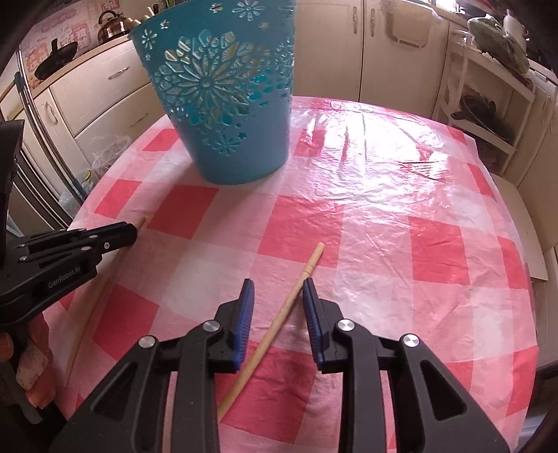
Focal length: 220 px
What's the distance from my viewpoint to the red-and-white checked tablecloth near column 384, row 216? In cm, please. 15.5 cm
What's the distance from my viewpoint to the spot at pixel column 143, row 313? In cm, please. 12.4 cm
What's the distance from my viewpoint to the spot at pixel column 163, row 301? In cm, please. 12.9 cm
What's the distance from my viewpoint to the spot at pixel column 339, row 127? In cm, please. 23.3 cm
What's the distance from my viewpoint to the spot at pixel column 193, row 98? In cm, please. 11.3 cm
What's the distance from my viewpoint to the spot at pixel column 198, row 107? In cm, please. 12.0 cm
